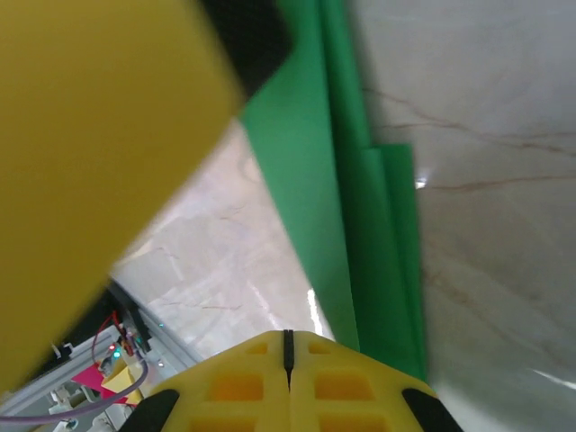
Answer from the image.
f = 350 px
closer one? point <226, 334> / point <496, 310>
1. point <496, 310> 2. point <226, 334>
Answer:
1
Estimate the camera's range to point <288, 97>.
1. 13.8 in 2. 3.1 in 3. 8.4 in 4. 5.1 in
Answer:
2
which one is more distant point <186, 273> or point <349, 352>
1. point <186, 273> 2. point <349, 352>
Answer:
1
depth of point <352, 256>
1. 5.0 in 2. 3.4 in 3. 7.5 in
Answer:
2
